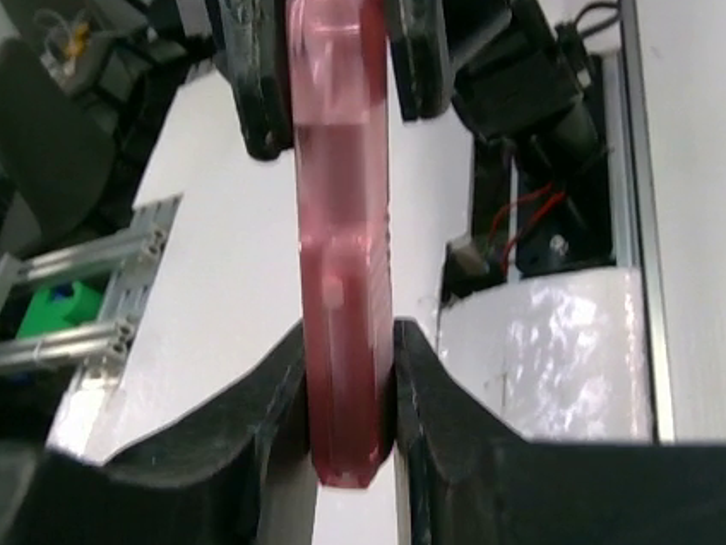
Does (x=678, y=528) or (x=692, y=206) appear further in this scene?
(x=692, y=206)

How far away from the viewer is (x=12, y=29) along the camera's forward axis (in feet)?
8.917

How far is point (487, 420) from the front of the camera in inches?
3.44

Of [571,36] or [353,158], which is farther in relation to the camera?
[571,36]

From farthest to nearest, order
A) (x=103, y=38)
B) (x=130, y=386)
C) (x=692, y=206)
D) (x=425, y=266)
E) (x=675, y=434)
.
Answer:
(x=103, y=38) > (x=130, y=386) > (x=425, y=266) > (x=692, y=206) > (x=675, y=434)

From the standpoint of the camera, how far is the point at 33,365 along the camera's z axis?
776 millimetres

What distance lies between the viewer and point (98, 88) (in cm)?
264.9

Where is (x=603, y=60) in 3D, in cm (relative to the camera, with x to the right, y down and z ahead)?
(19.8, -17.4, 53.9)

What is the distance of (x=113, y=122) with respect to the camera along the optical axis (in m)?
2.908

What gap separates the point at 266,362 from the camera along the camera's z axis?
0.370 feet

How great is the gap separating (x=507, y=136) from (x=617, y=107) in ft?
0.351

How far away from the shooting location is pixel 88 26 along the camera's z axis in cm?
259.9

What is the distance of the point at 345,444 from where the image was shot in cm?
10.9

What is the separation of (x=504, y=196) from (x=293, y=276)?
0.208m

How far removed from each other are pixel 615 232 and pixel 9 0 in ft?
9.420

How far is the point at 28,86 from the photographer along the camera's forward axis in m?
1.757

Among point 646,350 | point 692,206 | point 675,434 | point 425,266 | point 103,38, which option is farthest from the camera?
point 103,38

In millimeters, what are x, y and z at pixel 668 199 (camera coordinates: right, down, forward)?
(208, -50, 448)

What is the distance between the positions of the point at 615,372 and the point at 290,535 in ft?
1.179

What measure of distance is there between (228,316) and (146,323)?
12.2 cm

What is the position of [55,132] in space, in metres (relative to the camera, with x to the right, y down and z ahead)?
(-0.844, -0.385, 1.851)

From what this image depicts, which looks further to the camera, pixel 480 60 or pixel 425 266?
pixel 425 266
